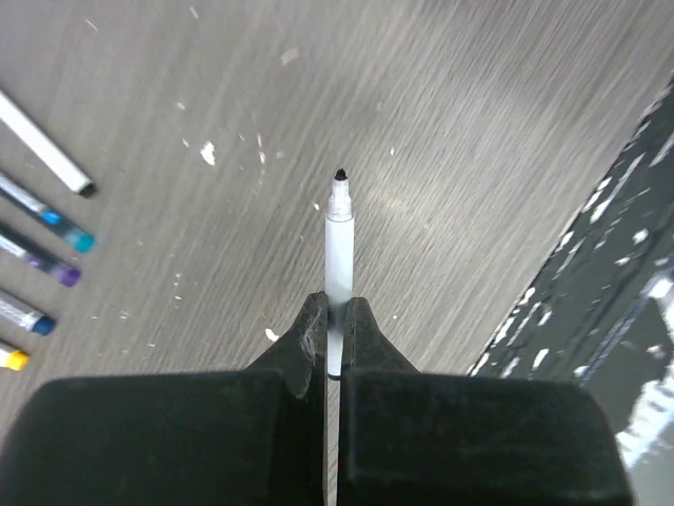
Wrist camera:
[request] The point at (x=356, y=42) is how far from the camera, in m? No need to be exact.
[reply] Maybe 0.20 meters.
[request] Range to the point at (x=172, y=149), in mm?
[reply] 215 millimeters, roughly.
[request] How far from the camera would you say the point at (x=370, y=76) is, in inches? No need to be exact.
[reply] Maybe 8 inches.
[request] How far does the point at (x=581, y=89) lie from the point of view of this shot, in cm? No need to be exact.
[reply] Somewhere near 21 centimeters.
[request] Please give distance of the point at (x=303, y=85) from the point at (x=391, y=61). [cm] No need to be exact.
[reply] Roughly 5 centimeters in a straight line.
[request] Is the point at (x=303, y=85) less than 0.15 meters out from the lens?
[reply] No
